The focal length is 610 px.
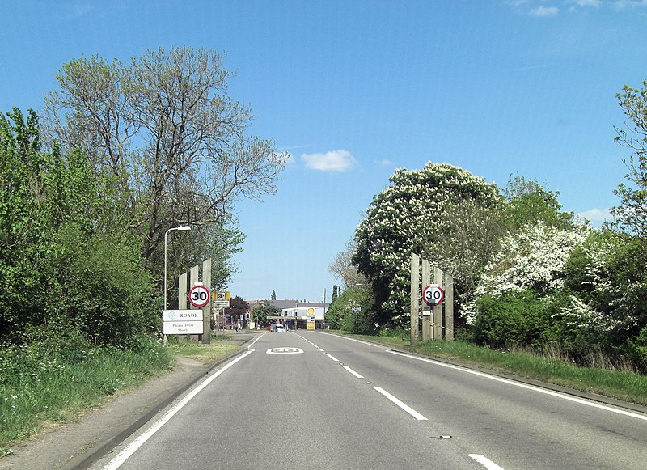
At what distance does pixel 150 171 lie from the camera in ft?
106

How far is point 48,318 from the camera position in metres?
13.6

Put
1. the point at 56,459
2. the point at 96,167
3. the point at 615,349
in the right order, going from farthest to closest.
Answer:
the point at 96,167
the point at 615,349
the point at 56,459

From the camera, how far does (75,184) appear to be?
15.4 metres

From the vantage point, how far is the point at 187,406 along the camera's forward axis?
446 inches

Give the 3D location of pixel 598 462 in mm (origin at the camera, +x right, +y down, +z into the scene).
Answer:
(3044, 2512, 6746)

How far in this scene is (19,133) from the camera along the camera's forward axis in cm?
1308

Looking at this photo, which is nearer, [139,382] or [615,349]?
[139,382]

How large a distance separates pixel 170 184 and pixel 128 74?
606 cm

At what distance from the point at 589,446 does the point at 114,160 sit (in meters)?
29.3

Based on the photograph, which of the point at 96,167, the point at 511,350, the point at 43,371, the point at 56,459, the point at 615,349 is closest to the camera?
the point at 56,459

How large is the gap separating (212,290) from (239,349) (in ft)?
62.4

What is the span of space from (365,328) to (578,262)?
3984 centimetres

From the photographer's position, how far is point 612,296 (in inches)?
705

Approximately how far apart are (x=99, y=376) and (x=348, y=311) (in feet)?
206

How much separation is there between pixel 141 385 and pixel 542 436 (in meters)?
8.75

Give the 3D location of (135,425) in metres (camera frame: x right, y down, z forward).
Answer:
(-2.72, 2.75, 8.84)

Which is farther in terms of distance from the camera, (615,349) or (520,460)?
(615,349)

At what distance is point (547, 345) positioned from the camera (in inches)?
814

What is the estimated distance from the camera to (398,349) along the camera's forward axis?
1181 inches

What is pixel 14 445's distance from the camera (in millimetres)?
7148

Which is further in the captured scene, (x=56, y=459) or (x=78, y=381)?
(x=78, y=381)

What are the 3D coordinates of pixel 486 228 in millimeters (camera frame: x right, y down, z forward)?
(9029, -358, 33812)
